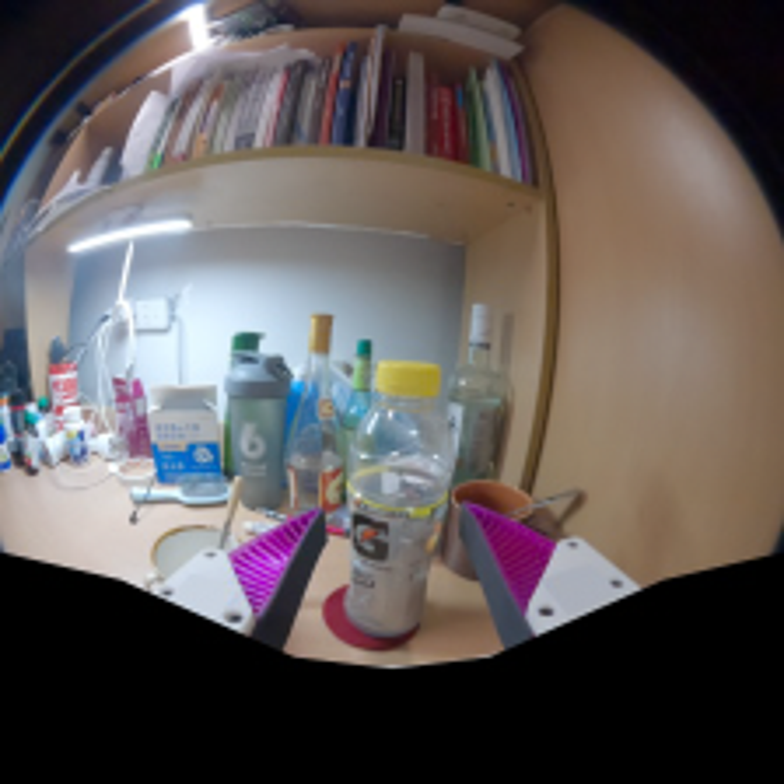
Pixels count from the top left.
(1) How wide does the bottle located at (400, 460) measure?
A) 32 mm B) 58 mm C) 18 mm
Solution: B) 58 mm
(2) Of the bright strip light located at (162, 225) and the yellow cap located at (407, 379), which has the smaller depth?
A) the yellow cap B) the bright strip light
Solution: A) the yellow cap
(3) Estimate the distance from the camera to the bottle located at (400, 460).
A) 161 mm B) 78 mm
Solution: A) 161 mm
(4) I'd like the distance from the camera to the round red coaster.
A) 346 mm B) 529 mm C) 227 mm
Solution: C) 227 mm
